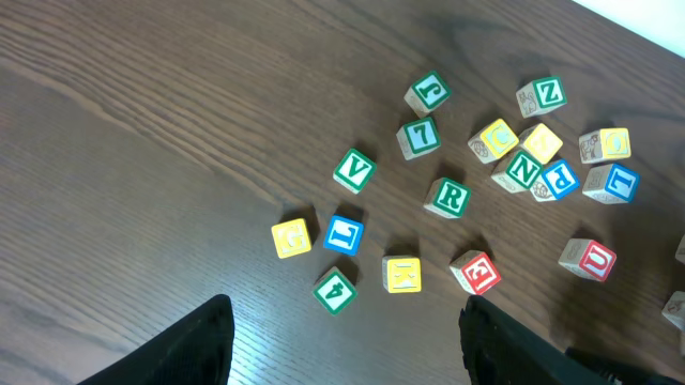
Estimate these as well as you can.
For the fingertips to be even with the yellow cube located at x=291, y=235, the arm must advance nineteen centimetres.
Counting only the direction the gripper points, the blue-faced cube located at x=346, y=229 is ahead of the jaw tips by twenty centimetres.
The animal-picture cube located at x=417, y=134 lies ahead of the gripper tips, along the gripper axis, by twenty-five centimetres.
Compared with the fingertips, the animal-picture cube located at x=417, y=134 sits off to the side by seven centimetres to the right.
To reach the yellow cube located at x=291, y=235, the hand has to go left.
